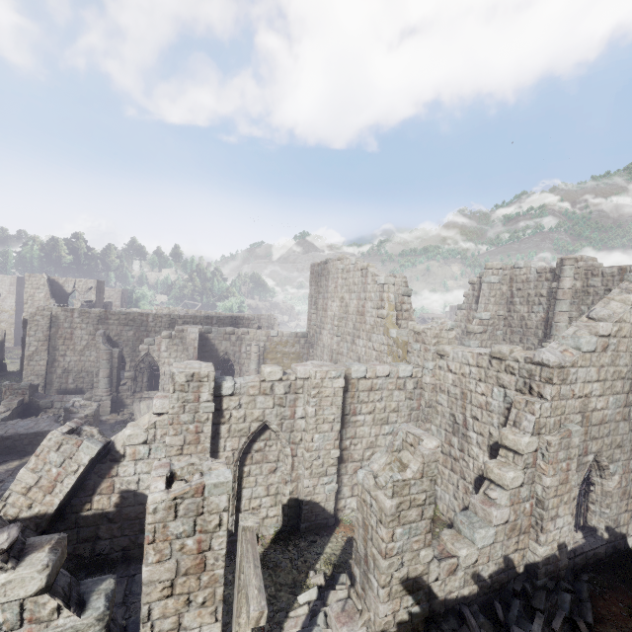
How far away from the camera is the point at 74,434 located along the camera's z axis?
30.4 feet

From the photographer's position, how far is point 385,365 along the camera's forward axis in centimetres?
1298

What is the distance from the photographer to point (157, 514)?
511 centimetres

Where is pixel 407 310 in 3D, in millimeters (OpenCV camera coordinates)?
(5312, -316, 18375)

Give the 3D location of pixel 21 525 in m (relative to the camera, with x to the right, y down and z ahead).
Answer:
(-4.78, 3.41, 5.13)

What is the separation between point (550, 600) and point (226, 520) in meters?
9.62

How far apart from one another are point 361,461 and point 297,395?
13.4ft

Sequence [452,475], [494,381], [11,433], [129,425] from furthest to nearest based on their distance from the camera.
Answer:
[11,433], [452,475], [494,381], [129,425]

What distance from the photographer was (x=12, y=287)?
47.9 metres

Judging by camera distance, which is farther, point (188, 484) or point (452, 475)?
point (452, 475)

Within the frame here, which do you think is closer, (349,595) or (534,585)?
(349,595)

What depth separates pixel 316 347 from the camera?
2638 centimetres

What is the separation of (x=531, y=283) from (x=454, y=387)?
37.3 feet

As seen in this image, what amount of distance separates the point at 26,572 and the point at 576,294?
22.4m

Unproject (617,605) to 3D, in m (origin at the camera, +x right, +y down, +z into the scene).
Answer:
(8.68, 8.34, 9.09)

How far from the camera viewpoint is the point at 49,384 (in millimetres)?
23375

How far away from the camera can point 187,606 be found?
5371mm

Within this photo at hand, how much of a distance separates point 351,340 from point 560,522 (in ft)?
43.4

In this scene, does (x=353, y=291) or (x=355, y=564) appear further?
(x=353, y=291)

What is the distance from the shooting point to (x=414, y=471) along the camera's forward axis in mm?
7023

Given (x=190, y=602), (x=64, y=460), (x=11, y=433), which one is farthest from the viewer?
(x=11, y=433)

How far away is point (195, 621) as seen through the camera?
543 cm

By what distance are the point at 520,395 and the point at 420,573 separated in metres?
5.96
